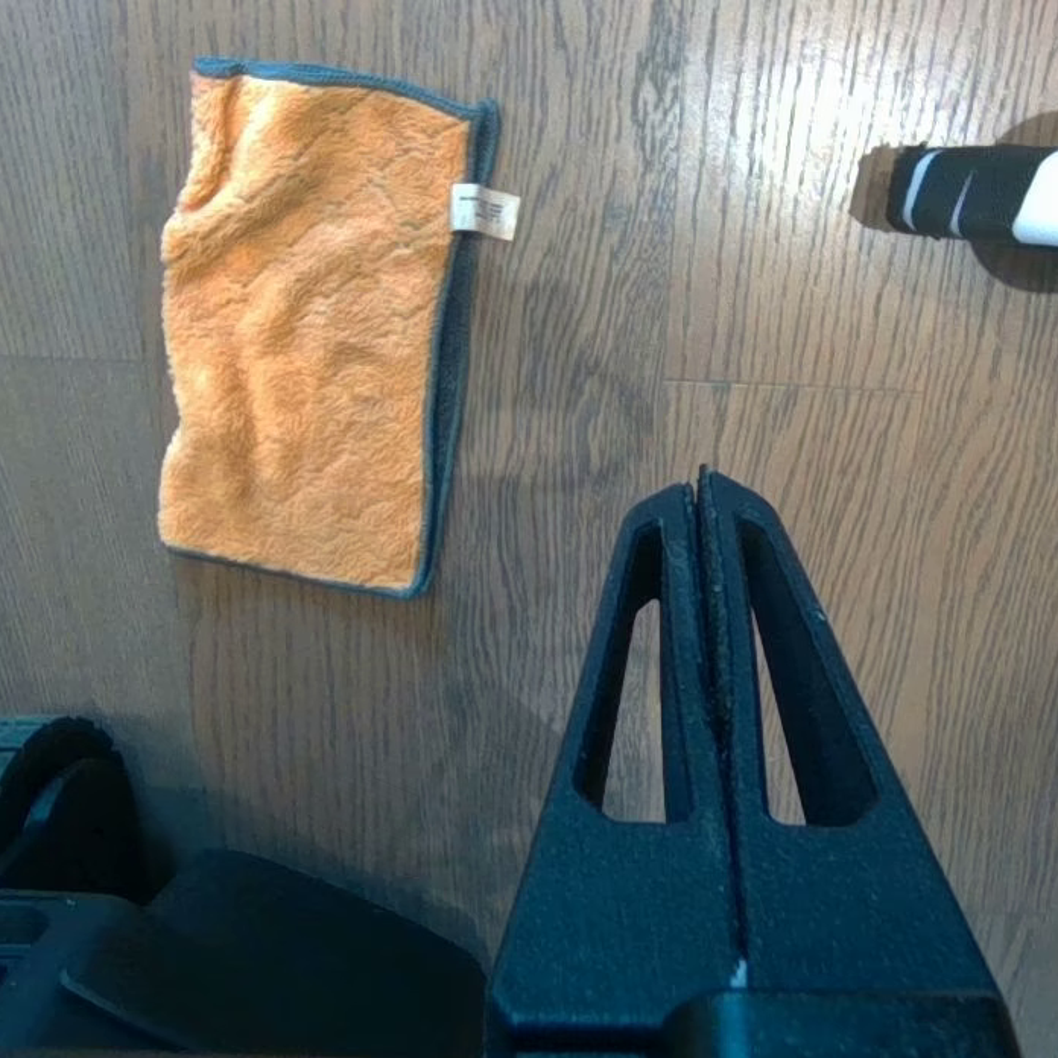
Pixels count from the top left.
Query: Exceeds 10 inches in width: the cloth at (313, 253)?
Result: nope
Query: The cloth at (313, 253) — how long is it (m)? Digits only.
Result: 0.237
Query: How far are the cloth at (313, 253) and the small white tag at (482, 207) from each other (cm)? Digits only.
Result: 8.0
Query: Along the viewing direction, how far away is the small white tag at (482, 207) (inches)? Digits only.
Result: 17.0
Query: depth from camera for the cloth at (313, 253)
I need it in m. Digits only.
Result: 0.443
